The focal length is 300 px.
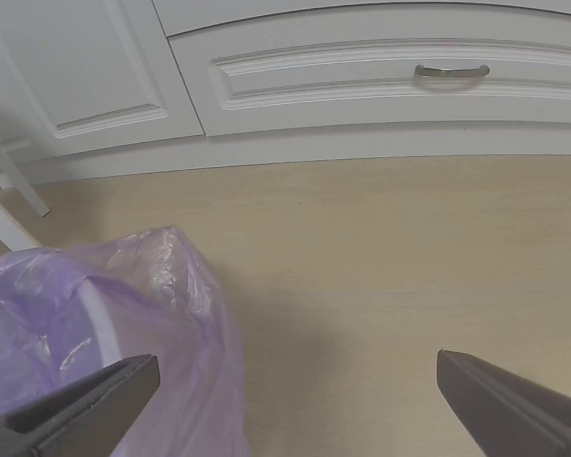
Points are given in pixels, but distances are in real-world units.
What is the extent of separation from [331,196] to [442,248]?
0.19m

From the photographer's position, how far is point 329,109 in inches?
17.35

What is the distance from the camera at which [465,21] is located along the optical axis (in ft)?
0.99

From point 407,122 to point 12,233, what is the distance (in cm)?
56.5

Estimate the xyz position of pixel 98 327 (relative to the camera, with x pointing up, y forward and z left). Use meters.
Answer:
(-0.047, 0.126, 0.087)

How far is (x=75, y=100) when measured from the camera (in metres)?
0.47

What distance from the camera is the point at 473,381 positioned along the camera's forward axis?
0.07m

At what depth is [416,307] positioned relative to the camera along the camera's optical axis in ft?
1.14

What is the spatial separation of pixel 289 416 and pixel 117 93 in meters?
0.54

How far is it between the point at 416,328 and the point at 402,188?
229mm

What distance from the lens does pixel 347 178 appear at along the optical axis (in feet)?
1.65

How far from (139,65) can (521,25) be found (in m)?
0.56

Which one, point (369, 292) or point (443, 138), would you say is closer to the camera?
point (369, 292)

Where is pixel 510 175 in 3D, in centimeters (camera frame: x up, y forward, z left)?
(8.6, 44.0, -38.6)

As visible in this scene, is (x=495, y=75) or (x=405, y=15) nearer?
(x=405, y=15)

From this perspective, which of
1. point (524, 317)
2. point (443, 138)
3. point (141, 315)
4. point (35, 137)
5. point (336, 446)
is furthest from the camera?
point (35, 137)

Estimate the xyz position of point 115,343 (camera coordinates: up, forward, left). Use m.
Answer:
(-0.052, 0.122, 0.076)

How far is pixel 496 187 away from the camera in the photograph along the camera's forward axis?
43.0 cm

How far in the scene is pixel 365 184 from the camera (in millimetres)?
487

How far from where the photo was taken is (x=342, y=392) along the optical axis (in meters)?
0.30

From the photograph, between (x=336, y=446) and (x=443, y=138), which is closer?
(x=336, y=446)

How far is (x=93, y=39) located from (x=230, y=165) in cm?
32.9

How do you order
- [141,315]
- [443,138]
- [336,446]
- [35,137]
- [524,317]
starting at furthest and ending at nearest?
[35,137]
[443,138]
[524,317]
[336,446]
[141,315]
